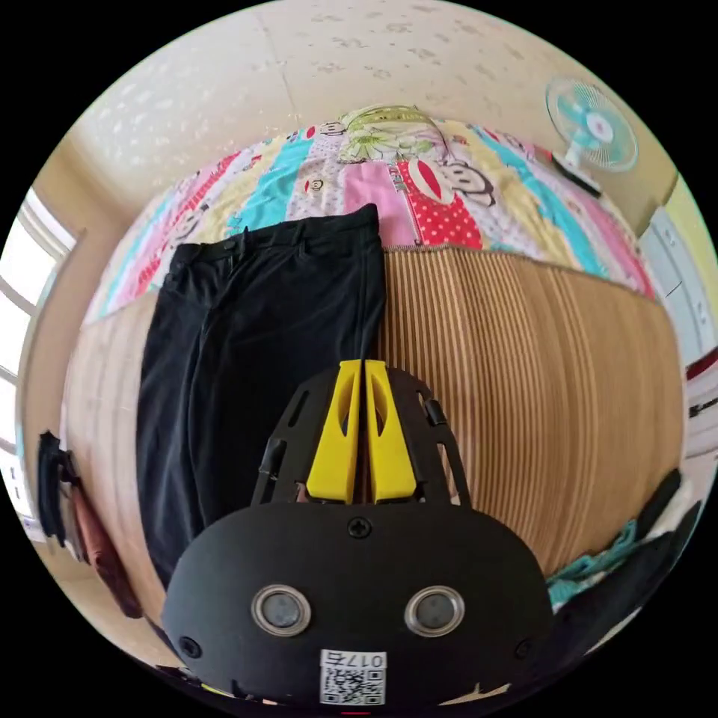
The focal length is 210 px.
[request] Checking: how far is the spot at (289, 196) from my camera right now?
1: 24.7 inches 2: 14.4 inches
[reply] 2
[request] Checking: how far is the spot at (375, 181) from my camera right now?
1: 6.9 inches 2: 13.9 inches
[reply] 2
[request] Checking: how far is the spot at (538, 470) from my camera right now?
1: 3.3 inches 2: 7.1 inches
[reply] 2
